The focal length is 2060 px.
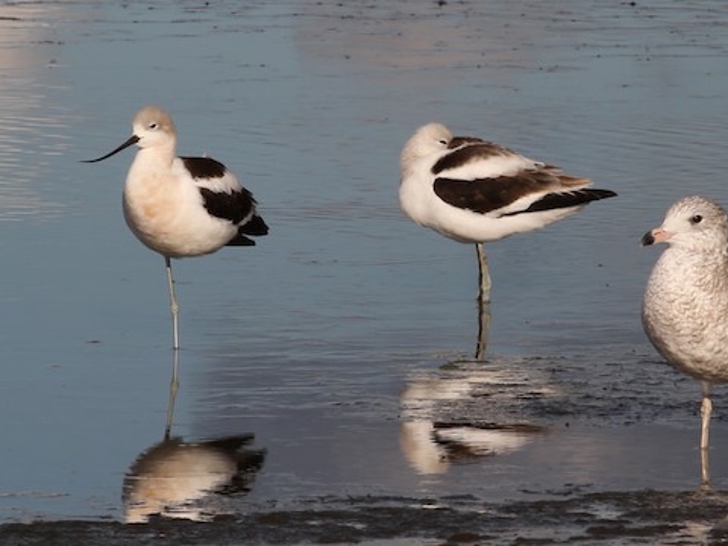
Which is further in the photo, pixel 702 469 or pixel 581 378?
pixel 581 378

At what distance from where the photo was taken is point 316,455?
969 centimetres

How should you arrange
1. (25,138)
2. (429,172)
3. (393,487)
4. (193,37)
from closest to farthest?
(393,487) → (429,172) → (25,138) → (193,37)

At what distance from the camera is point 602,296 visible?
43.5 ft

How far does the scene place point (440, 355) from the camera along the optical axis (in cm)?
1188

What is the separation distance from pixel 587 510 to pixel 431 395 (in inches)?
93.6

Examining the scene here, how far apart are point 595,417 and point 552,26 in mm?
15823

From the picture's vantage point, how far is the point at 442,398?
10.9 meters

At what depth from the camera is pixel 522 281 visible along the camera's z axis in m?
14.1

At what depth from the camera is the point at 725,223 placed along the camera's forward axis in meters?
9.72

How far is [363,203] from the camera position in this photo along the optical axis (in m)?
16.0

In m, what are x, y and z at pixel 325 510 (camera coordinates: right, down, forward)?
(-0.16, 1.00, 8.65)

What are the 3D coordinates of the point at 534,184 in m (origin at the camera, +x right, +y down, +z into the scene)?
(1.19, -0.62, 14.41)

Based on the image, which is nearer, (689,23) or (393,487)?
(393,487)

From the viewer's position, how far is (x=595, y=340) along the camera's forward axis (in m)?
12.2

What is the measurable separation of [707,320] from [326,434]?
192 cm

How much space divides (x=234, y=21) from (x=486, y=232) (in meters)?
12.1

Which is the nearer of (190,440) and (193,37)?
(190,440)

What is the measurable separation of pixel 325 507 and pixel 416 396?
2.24 meters

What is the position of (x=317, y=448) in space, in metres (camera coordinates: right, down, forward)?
(-0.22, 0.84, 9.81)

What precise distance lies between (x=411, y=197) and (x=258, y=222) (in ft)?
3.93

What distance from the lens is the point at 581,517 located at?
8533 mm

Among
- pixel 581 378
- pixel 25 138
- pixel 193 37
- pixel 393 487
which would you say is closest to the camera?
pixel 393 487
